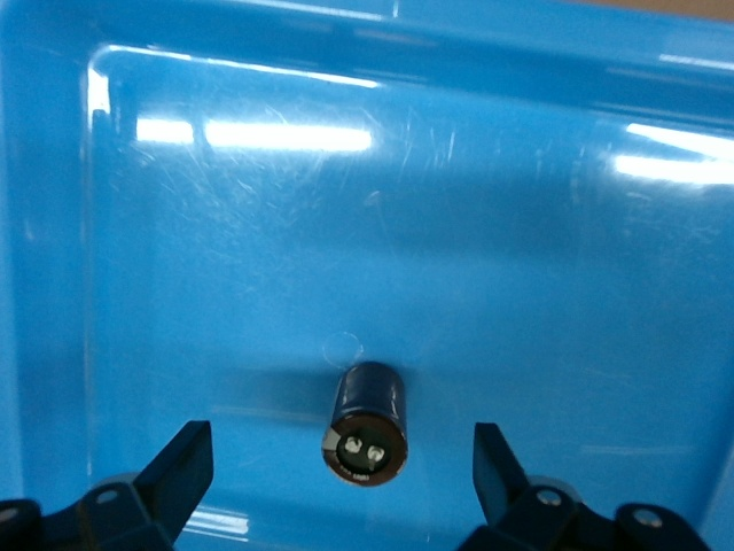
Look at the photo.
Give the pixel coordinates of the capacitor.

(369, 414)

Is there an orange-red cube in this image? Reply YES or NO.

NO

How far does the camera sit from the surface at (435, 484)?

Roughly 8.0 in from the viewpoint.

